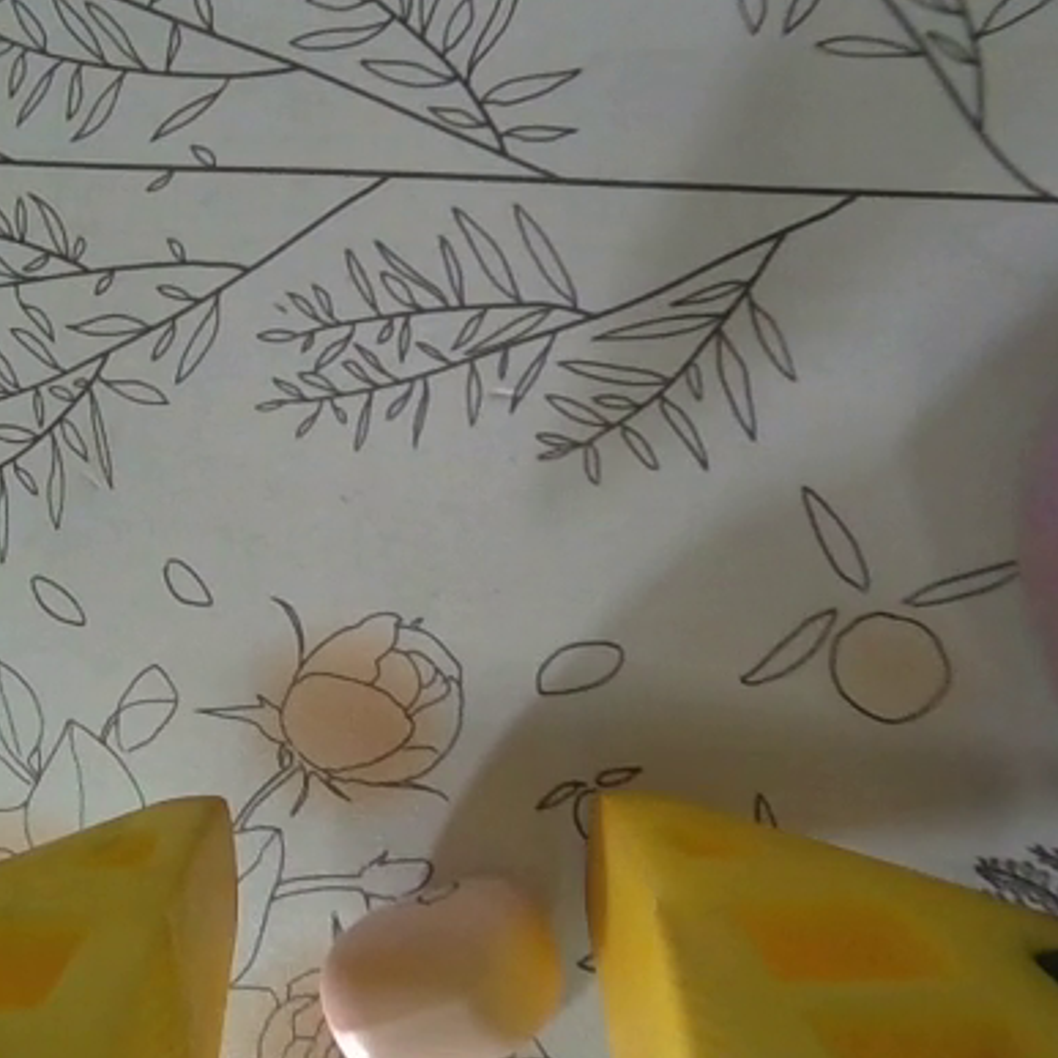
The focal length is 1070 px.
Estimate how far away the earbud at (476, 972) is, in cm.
9.2
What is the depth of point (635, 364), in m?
0.093
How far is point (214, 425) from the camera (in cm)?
10.6
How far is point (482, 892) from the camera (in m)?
0.096
